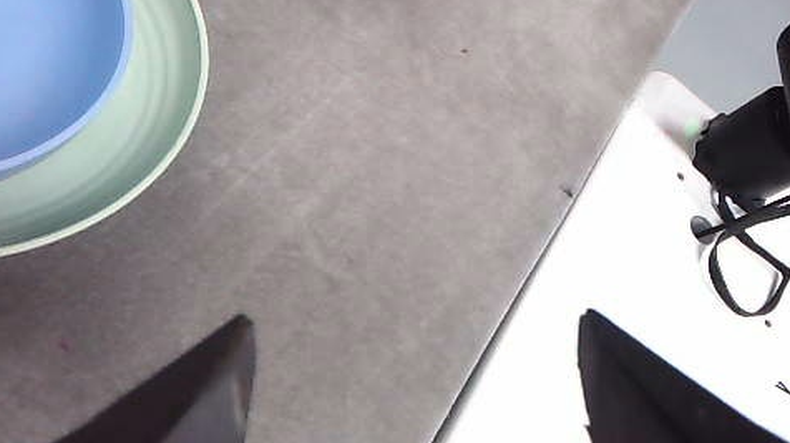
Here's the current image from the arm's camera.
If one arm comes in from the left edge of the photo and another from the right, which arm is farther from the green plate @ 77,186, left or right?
Right
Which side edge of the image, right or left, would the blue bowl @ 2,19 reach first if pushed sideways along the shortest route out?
Left
